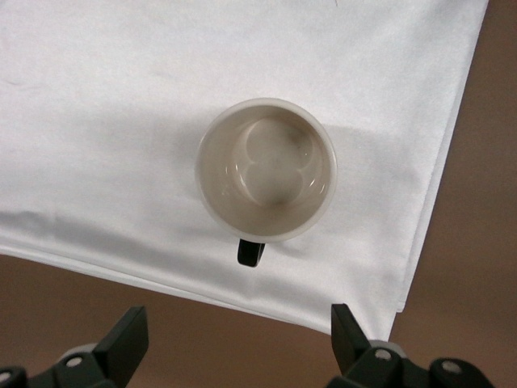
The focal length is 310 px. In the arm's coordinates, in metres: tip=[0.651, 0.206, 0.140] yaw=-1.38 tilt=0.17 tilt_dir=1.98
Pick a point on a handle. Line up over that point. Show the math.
Handle: at (251, 252)
Where the gripper would land: (264, 253)
Gap right in the picture ~ -0.009 m
Gap up in the picture ~ 0.001 m
Picture right, in the arm's axes = (cos(yaw), sin(yaw)) = (cos(-1.38), sin(-1.38)) = (0.190, -0.982)
Picture up, in the arm's axes = (-sin(yaw), cos(yaw)) = (0.982, 0.190)
Move = gap right * picture right + gap up * picture up = -0.009 * (0.190, -0.982) + 0.001 * (0.982, 0.190) = (-0.001, 0.009) m
New position = tip + move = (0.651, 0.206) + (-0.001, 0.009) = (0.650, 0.215) m
Length of the move = sqrt((-0.001)**2 + 0.009**2) = 0.009 m
Lined up already (within 0.02 m)? 0.009 < 0.02, so yes
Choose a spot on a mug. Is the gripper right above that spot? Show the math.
Mug: at (266, 170)
Where the gripper would land: (264, 253)
Gap right in the picture ~ -0.004 m
Gap up in the picture ~ 0.062 m
Picture right, in the arm's axes = (cos(yaw), sin(yaw)) = (cos(-1.38), sin(-1.38)) = (0.190, -0.982)
Picture up, in the arm's axes = (-sin(yaw), cos(yaw)) = (0.982, 0.190)
Move = gap right * picture right + gap up * picture up = -0.004 * (0.190, -0.982) + 0.062 * (0.982, 0.190) = (0.060, 0.016) m
New position = tip + move = (0.651, 0.206) + (0.060, 0.016) = (0.711, 0.222) m
Length of the move = sqrt(0.060**2 + 0.016**2) = 0.062 m
Lined up (within 0.02 m)? 0.062 >= 0.02, so no
